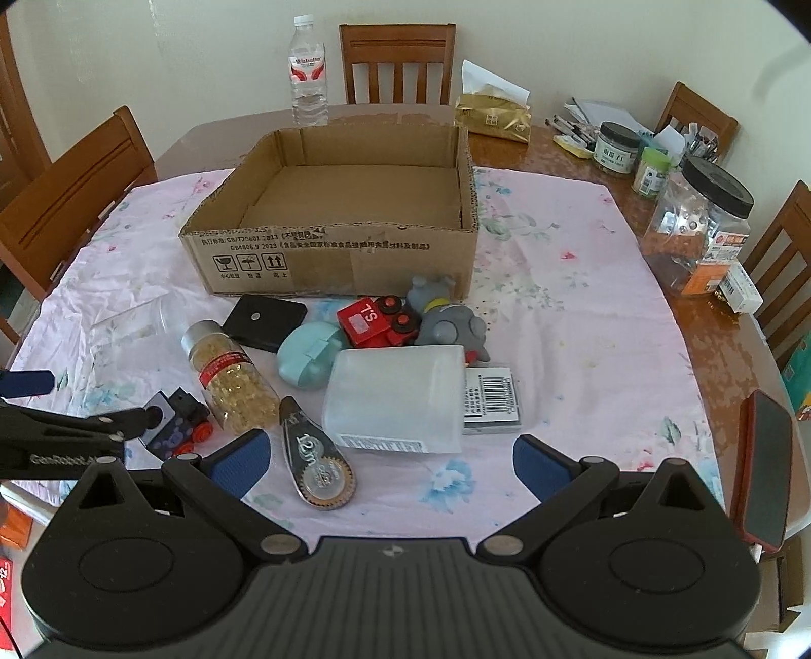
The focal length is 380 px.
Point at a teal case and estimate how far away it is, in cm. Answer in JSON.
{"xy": [309, 363], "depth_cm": 26.9}
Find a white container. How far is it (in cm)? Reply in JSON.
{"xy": [401, 401], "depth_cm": 21.9}
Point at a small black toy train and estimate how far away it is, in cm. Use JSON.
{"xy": [175, 424], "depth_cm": 21.5}
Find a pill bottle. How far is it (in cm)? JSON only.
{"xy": [228, 380], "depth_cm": 23.6}
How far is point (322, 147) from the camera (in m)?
0.445
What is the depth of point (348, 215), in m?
0.386
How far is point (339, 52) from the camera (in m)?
1.013
